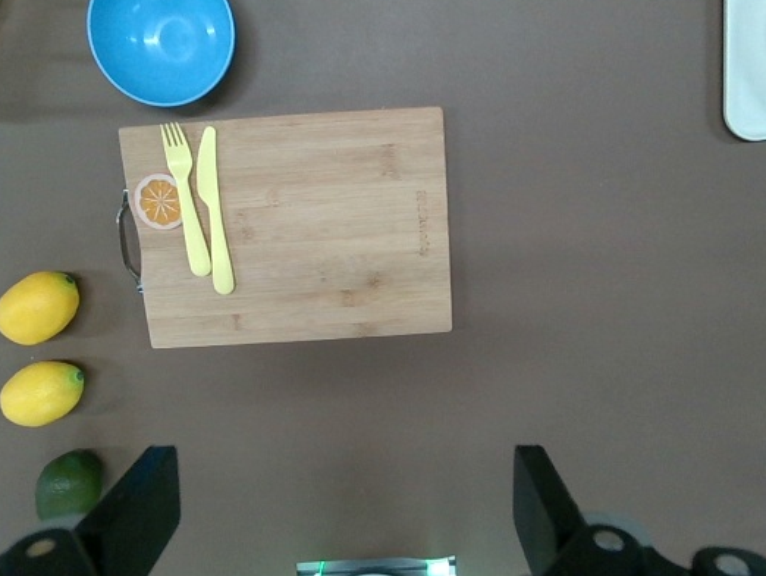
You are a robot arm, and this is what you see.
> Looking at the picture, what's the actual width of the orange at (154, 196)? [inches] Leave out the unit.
1.8
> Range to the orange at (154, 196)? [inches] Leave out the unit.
22.9
